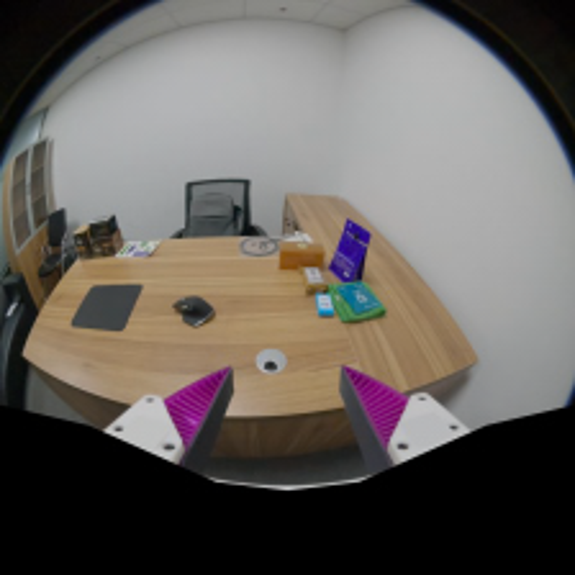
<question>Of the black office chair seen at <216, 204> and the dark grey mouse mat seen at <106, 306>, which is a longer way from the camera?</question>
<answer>The black office chair.</answer>
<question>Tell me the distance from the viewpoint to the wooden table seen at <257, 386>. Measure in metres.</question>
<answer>0.435 m.</answer>
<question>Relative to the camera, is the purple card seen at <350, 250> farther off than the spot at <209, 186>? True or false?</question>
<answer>False.</answer>
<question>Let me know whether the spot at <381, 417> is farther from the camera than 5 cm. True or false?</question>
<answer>True.</answer>
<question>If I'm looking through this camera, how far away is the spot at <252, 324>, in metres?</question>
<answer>0.571 m.</answer>
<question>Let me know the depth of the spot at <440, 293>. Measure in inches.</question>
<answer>30.5 in.</answer>
